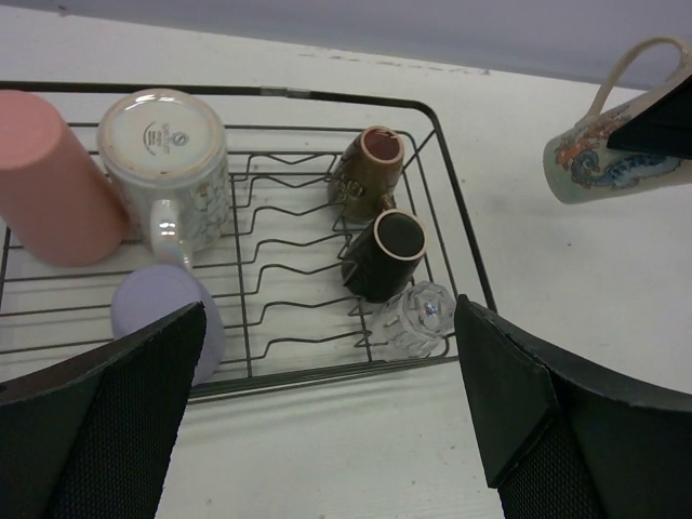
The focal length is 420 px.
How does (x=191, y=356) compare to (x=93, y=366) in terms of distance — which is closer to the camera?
(x=93, y=366)

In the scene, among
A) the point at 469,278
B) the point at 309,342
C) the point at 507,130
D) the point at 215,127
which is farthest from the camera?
the point at 507,130

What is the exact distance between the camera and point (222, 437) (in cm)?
35.3

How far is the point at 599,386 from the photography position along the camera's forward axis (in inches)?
3.03

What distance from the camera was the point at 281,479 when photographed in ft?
1.151

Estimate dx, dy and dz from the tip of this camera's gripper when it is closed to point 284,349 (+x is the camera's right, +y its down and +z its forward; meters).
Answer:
(-0.055, 0.057, 0.247)

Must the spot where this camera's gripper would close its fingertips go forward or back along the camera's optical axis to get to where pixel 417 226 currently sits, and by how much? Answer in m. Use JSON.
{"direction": "forward", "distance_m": 0.215}

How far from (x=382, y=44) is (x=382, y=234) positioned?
1.271ft

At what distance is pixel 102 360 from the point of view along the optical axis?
9.4cm

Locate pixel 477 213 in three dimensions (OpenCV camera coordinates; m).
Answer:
(0.153, -0.061, 0.517)

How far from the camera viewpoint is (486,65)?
671 mm

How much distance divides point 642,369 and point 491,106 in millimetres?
394

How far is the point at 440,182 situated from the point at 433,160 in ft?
0.107

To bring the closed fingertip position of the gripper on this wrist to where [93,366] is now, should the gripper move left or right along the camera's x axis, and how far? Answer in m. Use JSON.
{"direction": "left", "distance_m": 0.049}

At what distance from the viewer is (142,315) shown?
0.834 ft

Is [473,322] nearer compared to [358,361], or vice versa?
[473,322]

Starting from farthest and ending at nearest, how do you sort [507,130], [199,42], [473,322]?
1. [507,130]
2. [199,42]
3. [473,322]

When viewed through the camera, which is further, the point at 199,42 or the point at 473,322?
the point at 199,42

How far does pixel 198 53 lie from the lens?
1.692 ft

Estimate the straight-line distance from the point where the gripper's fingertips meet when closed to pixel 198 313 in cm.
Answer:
4.7

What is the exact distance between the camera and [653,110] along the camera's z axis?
0.325 m

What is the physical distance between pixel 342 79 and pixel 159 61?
224mm

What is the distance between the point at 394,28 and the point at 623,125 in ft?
1.195

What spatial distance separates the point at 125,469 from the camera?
9.7cm

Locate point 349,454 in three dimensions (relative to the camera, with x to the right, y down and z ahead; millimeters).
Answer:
(-3, 170, 371)

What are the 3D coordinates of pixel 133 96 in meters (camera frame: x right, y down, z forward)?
(-0.159, -0.121, 0.303)

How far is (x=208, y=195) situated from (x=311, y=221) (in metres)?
0.154
